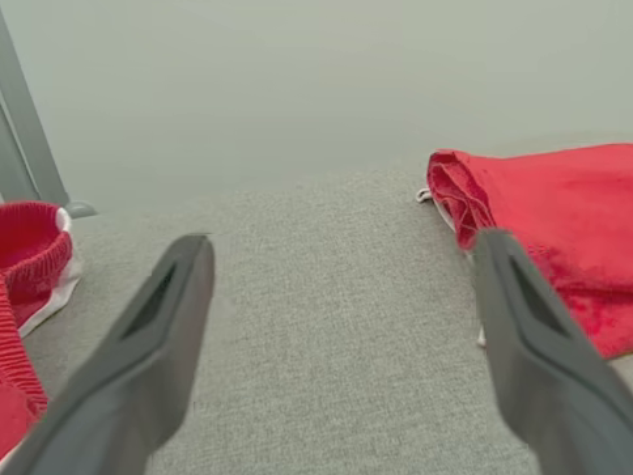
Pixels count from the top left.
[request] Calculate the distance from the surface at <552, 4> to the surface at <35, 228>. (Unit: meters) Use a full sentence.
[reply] The distance from the surface at <552, 4> to the surface at <35, 228> is 0.663 metres.
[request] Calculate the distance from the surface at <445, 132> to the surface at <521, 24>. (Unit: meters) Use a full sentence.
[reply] The distance from the surface at <445, 132> to the surface at <521, 24> is 0.159 metres.
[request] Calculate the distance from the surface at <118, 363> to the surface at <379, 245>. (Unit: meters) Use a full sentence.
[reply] The distance from the surface at <118, 363> to the surface at <379, 245> is 0.300 metres.
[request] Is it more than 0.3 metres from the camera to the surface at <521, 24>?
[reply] Yes.
